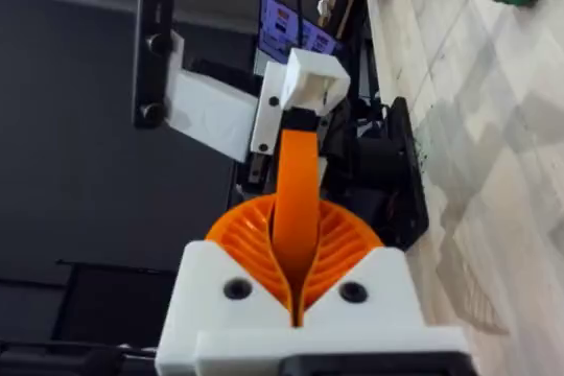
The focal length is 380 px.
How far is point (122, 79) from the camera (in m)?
2.681
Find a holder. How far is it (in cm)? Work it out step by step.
Pixel: (316, 77)
Edge pixels: (284, 77), (346, 91)
Span in the image = sqrt((346 - 284)^2 + (91 - 77)^2) = 64 px
Actual span: about 4.5 cm
Distance = focal length * actual span / span in the image = 380 * 4.5 / 64 = 26.7 cm
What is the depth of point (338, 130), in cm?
39.2
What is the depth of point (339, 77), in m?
0.253
